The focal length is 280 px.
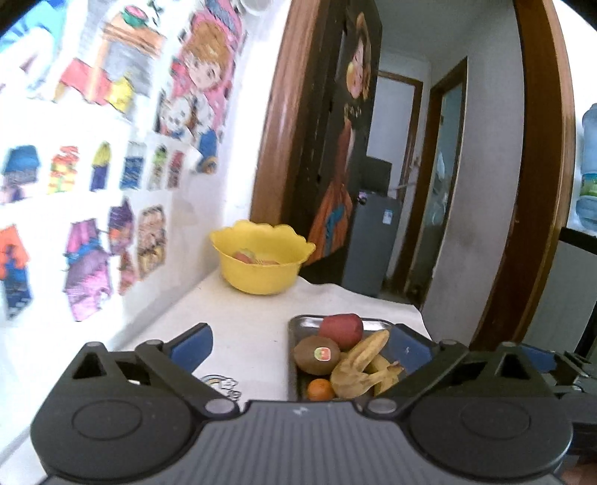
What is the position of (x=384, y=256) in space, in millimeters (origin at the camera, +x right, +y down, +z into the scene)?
(641, -13, 2075)

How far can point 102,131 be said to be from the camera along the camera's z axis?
211 millimetres

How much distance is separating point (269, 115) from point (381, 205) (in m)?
1.509

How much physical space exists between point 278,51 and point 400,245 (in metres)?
2.220

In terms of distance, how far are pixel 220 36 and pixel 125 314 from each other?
0.498 meters

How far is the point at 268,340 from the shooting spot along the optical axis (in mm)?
421

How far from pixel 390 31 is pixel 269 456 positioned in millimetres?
2699

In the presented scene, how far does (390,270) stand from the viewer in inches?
101.40

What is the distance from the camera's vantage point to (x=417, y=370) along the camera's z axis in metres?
0.073

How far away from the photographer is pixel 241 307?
50.3 cm

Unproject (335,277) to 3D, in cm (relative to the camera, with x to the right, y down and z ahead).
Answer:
(19.9, 11.0, 160.7)

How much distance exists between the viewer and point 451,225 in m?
1.518

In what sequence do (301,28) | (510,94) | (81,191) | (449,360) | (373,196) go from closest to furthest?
1. (449,360)
2. (81,191)
3. (301,28)
4. (510,94)
5. (373,196)

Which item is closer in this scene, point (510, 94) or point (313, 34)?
point (313, 34)

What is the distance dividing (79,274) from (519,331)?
108.4 centimetres

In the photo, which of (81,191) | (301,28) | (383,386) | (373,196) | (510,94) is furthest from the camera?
(373,196)

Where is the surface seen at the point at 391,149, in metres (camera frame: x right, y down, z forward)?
(0.833, -0.994, 2.306)

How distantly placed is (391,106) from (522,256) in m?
2.036

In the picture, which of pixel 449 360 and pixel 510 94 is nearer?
pixel 449 360

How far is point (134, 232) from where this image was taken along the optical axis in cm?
32.0

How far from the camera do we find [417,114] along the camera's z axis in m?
2.169

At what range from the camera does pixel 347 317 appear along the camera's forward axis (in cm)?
40.0
